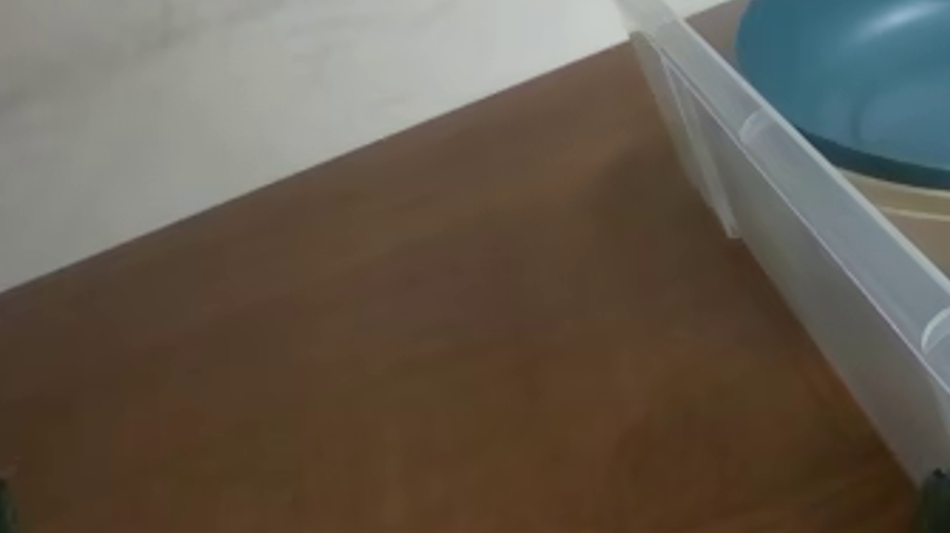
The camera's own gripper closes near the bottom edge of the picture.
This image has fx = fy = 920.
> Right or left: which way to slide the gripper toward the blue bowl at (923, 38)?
right
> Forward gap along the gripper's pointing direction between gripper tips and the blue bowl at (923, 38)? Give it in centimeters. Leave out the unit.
32.1
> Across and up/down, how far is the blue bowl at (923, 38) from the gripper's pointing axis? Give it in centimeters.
right by 19.5 and down by 4.2
